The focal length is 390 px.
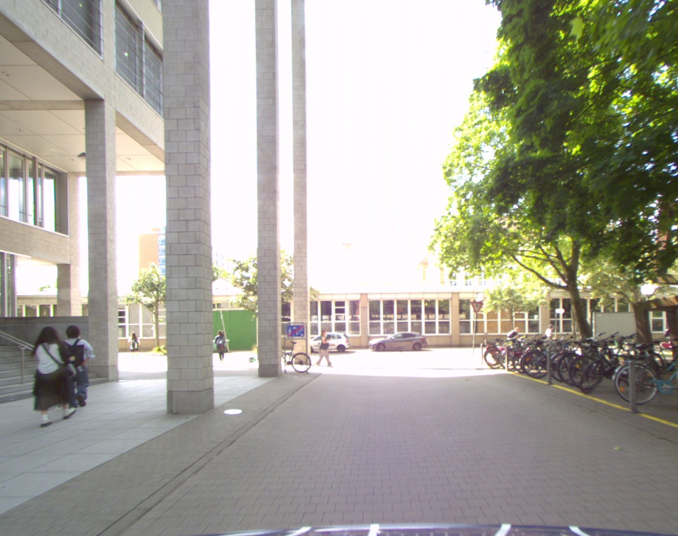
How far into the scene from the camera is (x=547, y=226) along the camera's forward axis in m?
7.00

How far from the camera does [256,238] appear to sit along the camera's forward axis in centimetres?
1268

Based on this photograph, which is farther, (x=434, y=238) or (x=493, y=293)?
(x=493, y=293)

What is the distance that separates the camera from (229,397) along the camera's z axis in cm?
922

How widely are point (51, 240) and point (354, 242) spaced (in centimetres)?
4772

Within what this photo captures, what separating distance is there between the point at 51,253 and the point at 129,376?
273 inches

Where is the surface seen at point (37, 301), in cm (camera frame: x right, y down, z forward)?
(-2515, 311, 3549)

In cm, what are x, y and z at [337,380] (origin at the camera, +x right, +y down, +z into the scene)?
(0, 359, 1211)

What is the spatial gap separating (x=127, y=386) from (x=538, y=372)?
40.1 feet

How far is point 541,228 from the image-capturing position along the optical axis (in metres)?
7.04

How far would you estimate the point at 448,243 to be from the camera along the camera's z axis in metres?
16.1

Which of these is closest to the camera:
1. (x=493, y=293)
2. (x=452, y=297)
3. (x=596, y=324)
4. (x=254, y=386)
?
(x=254, y=386)

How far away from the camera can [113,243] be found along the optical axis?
1365cm

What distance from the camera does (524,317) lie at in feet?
104

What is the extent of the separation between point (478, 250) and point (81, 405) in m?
11.3

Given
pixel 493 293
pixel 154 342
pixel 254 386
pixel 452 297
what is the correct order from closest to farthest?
pixel 254 386
pixel 493 293
pixel 452 297
pixel 154 342

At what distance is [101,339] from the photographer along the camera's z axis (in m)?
12.8

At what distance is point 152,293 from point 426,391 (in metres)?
28.2

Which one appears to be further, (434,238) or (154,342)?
(154,342)

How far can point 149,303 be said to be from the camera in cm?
3548

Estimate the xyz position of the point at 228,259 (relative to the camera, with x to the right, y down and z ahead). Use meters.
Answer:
(-8.06, -0.51, 30.56)

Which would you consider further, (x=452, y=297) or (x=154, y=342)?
(x=154, y=342)

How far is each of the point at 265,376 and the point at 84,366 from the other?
5081 mm
